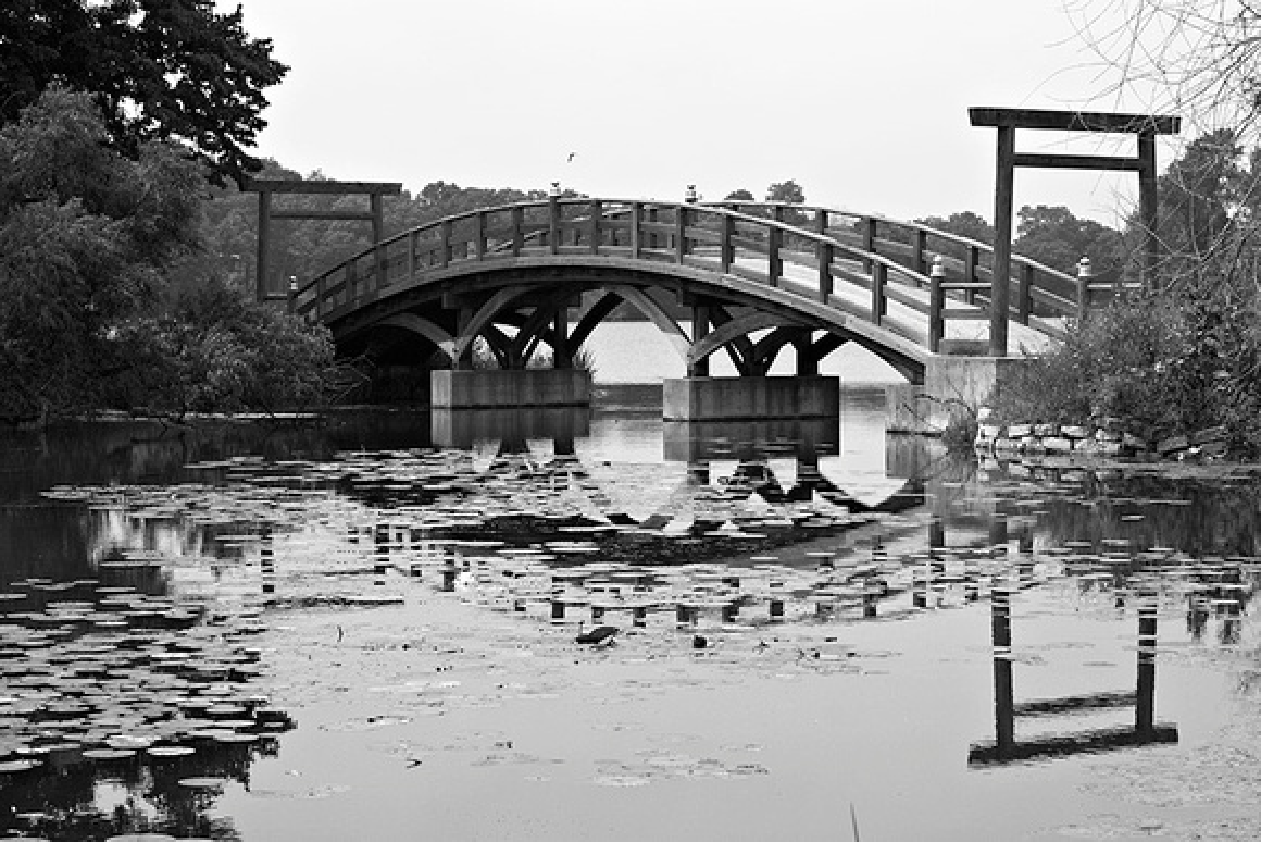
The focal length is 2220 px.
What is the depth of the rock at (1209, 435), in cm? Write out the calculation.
Endpoints: (1191, 437), (1228, 432)
True size ≈ 34.7 cm
Size in pixels = √((1228 − 1191)² + (437 − 432)²) = 37 px
Distance from the camera = focal length × true size / size in pixels = 2220 × 34.7 / 37 = 2082.0 cm
